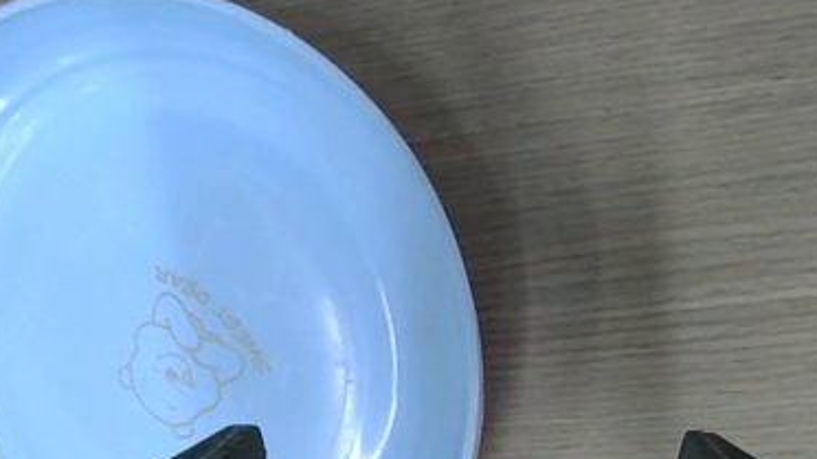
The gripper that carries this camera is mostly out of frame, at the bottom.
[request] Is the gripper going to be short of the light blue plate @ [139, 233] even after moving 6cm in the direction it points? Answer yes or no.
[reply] Yes.
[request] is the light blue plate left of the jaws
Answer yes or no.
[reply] Yes.
